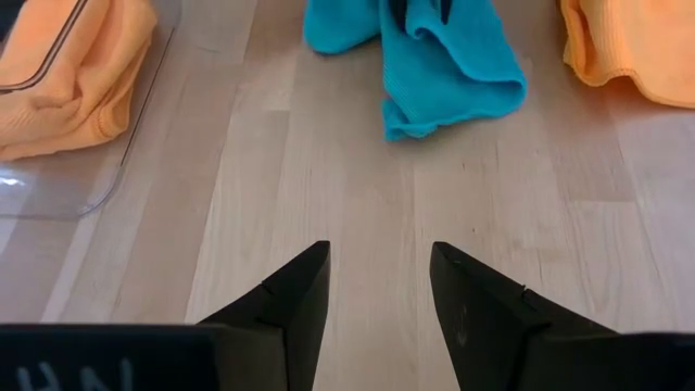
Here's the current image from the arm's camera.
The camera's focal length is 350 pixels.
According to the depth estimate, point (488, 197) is 0.232 m from the camera.
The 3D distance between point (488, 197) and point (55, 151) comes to 0.322 m.
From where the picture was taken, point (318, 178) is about 0.246 m away.
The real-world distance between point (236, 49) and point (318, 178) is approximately 0.151 m.
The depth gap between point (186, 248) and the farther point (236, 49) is 0.072 m.
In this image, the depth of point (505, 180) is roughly 0.235 m.
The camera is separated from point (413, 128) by 0.237 m.
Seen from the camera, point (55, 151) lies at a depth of 0.268 m.
